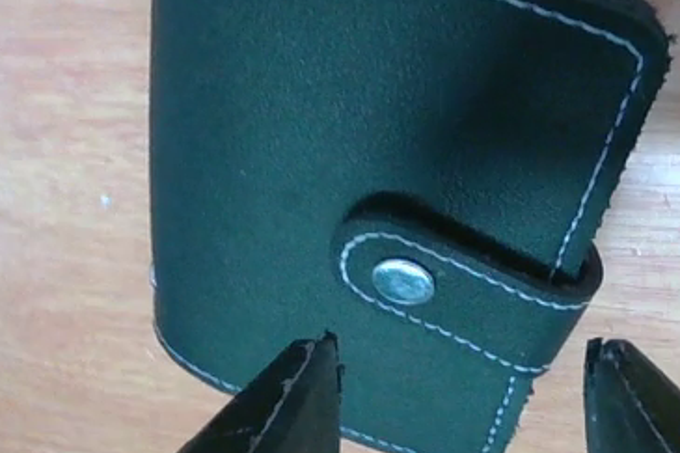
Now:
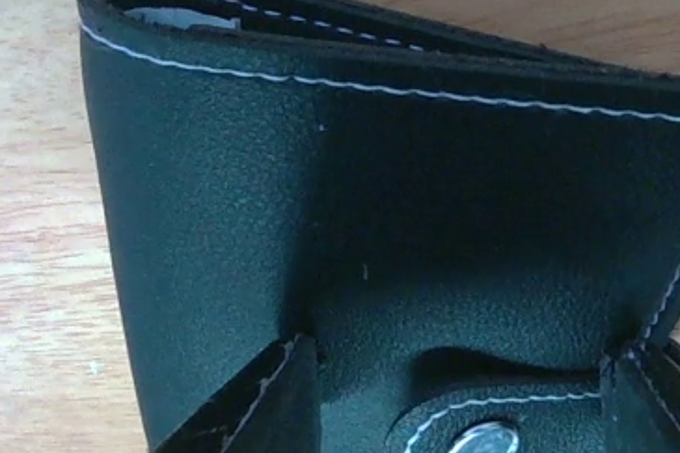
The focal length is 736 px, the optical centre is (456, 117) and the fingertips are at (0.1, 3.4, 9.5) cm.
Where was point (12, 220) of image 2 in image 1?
[59, 53]
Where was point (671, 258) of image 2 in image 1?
[587, 163]
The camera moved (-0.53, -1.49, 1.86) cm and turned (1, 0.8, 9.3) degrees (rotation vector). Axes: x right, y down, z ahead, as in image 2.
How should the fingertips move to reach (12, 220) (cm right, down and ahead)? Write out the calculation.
Same point in image 1: (59, 53)
Lens distortion: small
Without the rotation = (59, 53) rotated by (-1, -0.8, -9.3) degrees = (42, 132)
Shift in y = 132 - 220 = -88 px
Pixels from centre = 132 - 117 = 15 px
Depth = (focal length · move down - pixels from centre · move ahead) / shift = (736 · (-1.49) - 15 · 1.86) / (-88) = (-1096.64 - 27.9) / (-88) = -1124.54 / (-88) = 12.8 cm
Right of the camera = (x - centre x) · depth / focal length = (12 - 456) · 12.8 / 736 = -7.7 cm
Down from the camera = (y - centre y) · depth / focal length = (220 - 117) · 12.8 / 736 = 1.8 cm
Offset = (right, down, depth) - fingertips = (-7.7, 1.8, 12.8) - (0.1, 3.4, 9.5) = (-7.8, -1.6, 3.3) cm
Would closing now pinch that exact spot? no
